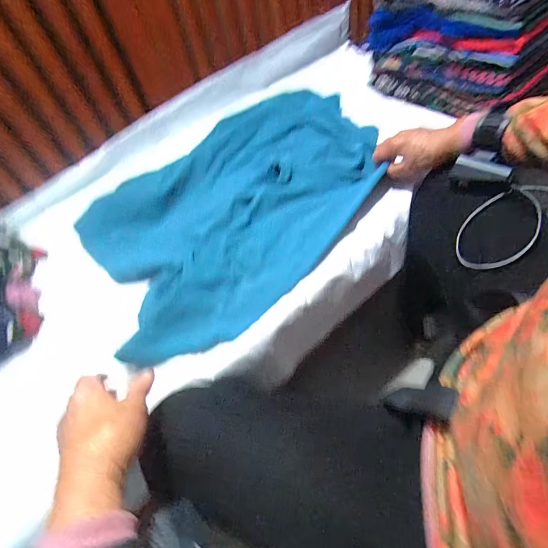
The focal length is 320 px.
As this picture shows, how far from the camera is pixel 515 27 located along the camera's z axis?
0.526m

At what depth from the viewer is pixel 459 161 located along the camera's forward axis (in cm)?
43.7

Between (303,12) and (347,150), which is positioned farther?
(303,12)

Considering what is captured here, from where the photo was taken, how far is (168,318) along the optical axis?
0.420 m

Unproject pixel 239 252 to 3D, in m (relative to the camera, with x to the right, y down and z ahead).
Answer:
(-0.051, -0.032, 0.484)

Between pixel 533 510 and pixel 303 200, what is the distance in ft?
1.526

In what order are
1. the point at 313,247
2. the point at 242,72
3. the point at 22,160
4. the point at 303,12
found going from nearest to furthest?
the point at 313,247 → the point at 22,160 → the point at 242,72 → the point at 303,12

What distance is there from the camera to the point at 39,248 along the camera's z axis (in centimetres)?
55.0

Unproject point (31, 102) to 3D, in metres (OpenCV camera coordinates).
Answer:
(-0.397, -0.282, 0.526)

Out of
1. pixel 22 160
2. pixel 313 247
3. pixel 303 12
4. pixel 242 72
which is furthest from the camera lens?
pixel 303 12

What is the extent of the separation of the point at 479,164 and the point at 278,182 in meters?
0.293

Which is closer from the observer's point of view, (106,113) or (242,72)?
(106,113)

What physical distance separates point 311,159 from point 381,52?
0.319m

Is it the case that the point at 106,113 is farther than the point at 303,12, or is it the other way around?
the point at 303,12

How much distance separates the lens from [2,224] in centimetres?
51.5

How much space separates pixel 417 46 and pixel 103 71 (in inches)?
23.56

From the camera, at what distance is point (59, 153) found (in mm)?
590

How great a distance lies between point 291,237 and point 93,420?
1.159 ft

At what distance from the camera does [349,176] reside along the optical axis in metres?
0.567

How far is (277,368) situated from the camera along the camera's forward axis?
48.6 centimetres

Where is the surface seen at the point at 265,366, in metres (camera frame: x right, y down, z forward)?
(-0.013, 0.139, 0.483)

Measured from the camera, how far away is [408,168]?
20.01 inches

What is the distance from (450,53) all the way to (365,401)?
0.651 meters
